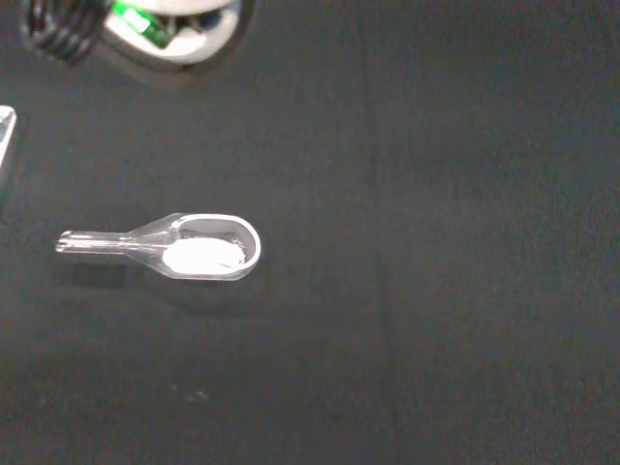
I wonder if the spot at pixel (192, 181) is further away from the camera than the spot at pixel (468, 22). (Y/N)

N

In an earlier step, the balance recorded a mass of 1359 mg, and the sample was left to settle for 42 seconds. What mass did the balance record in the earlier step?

1359 mg

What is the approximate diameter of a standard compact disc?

Approximately 12 centimetres

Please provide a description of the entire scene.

A transparent, scoop-shaped vessel with a narrow tubular end lies on a dark surface and holds a white material. A blurred white device with a green light and a dark coiled or ribbed part appears at the upper left edge. Part of another pale object is visible at the left edge, while the right side of the surface is empty.

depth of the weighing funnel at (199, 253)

0.324 meters

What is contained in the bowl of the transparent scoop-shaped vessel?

A white substance is in the bowl of the transparent vessel.

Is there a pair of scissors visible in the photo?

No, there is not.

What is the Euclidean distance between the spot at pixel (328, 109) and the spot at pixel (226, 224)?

0.123 meters

